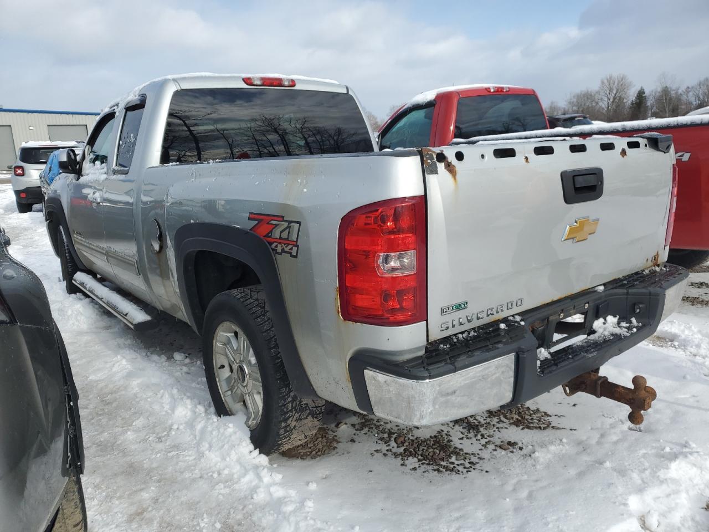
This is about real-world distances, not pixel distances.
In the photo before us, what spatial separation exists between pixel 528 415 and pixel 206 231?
2062mm

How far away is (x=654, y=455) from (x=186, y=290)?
2.59m

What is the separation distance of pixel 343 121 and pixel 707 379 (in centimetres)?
307

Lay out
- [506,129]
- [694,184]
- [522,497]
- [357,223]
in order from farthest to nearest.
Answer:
[506,129]
[694,184]
[522,497]
[357,223]

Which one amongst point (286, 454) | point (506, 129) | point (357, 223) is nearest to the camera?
point (357, 223)

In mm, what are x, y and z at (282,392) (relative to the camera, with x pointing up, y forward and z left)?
(-587, 2412, 332)

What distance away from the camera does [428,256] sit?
1.86m

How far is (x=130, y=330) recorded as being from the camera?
4719 millimetres

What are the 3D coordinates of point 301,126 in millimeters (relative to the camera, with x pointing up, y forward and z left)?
(1031, 3838, 390)

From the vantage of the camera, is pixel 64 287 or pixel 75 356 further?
pixel 64 287

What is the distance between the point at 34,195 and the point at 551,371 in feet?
50.1

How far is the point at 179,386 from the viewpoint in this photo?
3461mm

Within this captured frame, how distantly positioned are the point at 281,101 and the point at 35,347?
2.60m

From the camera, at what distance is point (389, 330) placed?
187 cm

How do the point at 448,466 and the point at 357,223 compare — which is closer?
the point at 357,223

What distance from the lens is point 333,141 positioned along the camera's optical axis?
4031 mm

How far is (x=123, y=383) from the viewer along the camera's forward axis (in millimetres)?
3572

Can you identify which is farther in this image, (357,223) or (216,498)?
(216,498)

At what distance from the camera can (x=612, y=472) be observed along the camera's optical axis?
242 centimetres

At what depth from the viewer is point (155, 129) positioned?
334 centimetres

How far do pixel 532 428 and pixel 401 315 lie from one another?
4.84 ft

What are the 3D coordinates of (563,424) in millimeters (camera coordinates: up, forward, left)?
(-876, 2883, -1158)

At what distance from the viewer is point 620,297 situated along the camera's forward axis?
2.62 m
